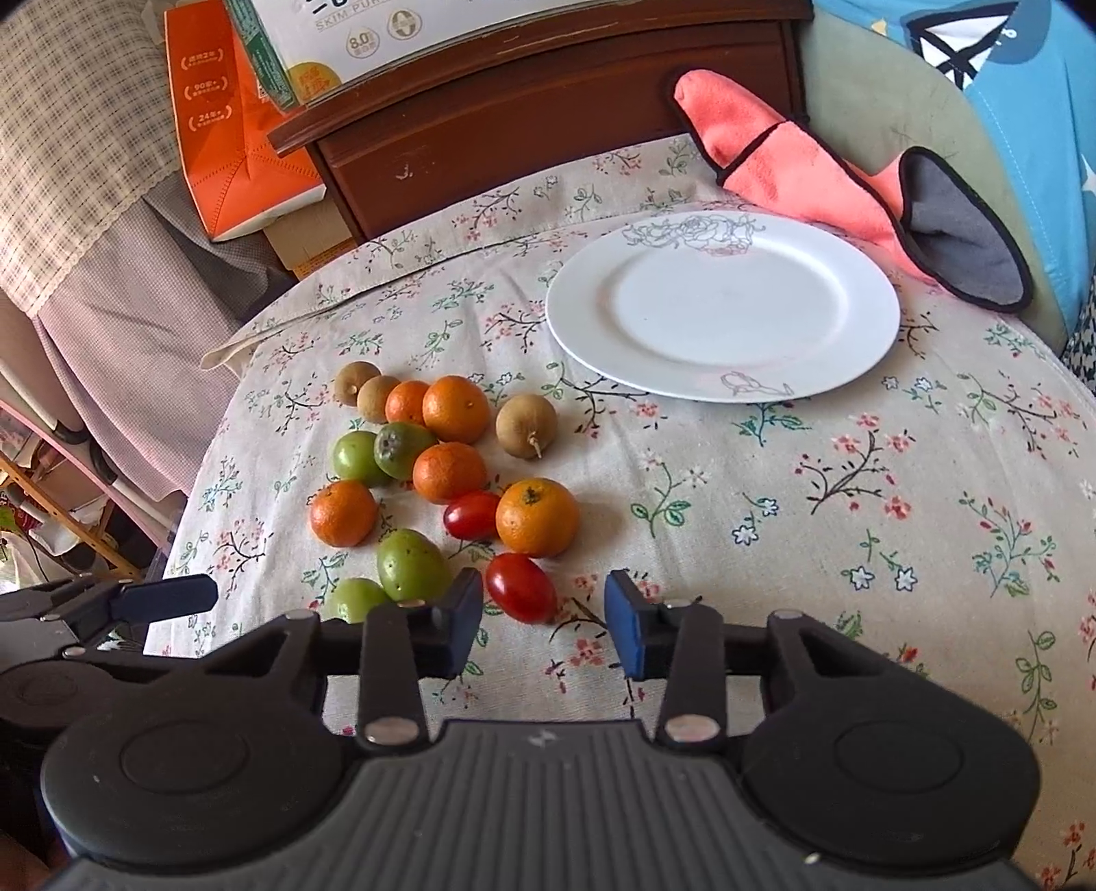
Could you tell me whether the red cherry tomato at (x=519, y=586) would fit into a gap 10 mm wide?
A: Yes
B: No
Answer: B
Could you tell me whether the orange at (x=538, y=512) would fit into a gap 80 mm wide?
A: Yes
B: No
Answer: A
Sanity check: how long is the red cherry tomato at (x=519, y=586) really?
A: 51 mm
B: 31 mm
Answer: B
what depth is the red cherry tomato at (x=519, y=586) at
A: 126 mm
B: 178 mm
Answer: B
Give an estimate of the distance between the red cherry tomato at (x=519, y=586) and the white plate at (x=702, y=304).
A: 192 mm
B: 127 mm
Answer: A
